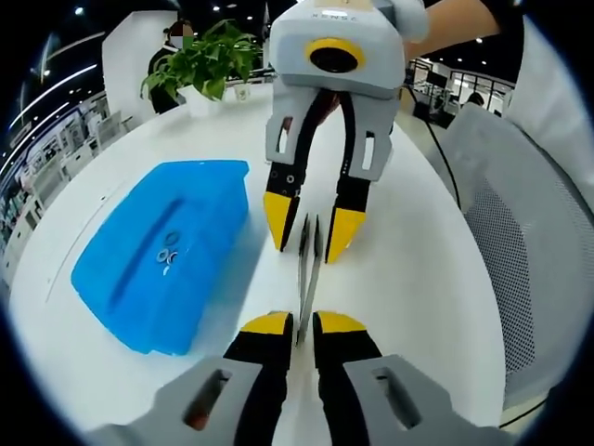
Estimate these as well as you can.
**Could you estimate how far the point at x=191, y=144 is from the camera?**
34.5 cm

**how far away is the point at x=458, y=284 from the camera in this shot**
13.0 cm

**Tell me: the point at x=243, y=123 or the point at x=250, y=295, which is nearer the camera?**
The point at x=250, y=295

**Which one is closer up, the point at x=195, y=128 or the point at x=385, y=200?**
The point at x=385, y=200

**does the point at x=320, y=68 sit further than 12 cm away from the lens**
No

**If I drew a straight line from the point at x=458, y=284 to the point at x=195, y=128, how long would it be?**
61.6 cm

